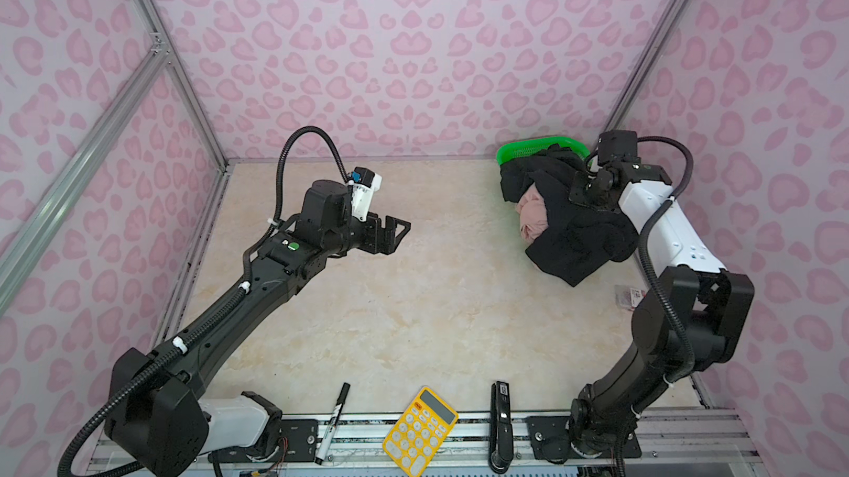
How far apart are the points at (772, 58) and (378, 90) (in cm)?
81.4
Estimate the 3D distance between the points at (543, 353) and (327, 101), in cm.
83.1
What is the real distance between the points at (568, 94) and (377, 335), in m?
0.83
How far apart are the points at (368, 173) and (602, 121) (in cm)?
84.2
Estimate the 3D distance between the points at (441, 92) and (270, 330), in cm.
74.8
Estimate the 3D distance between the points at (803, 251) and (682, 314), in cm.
38.9
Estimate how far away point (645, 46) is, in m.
0.98
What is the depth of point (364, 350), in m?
0.87
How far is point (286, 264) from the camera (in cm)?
54.4
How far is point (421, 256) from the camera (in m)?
1.01
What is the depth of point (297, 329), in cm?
89.2
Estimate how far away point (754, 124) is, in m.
0.74
